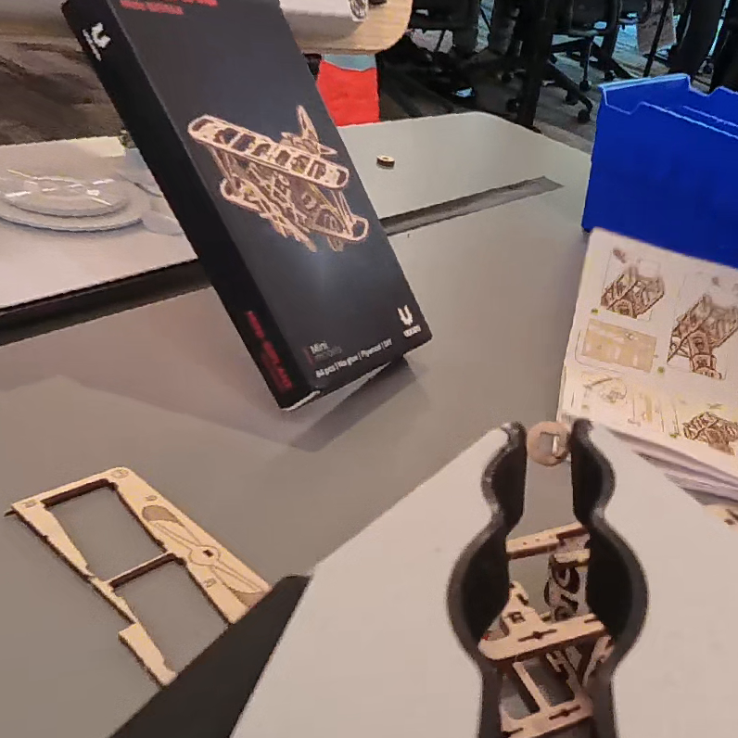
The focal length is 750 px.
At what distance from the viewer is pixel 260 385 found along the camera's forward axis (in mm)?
363

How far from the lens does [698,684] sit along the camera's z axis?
0.07m

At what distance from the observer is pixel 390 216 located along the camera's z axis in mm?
570

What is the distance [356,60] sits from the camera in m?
1.93

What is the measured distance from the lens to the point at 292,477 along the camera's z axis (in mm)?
308

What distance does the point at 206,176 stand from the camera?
32.0 cm

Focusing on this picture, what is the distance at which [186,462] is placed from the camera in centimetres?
31.1

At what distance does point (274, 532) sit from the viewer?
279 millimetres

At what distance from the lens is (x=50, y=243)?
0.45 meters
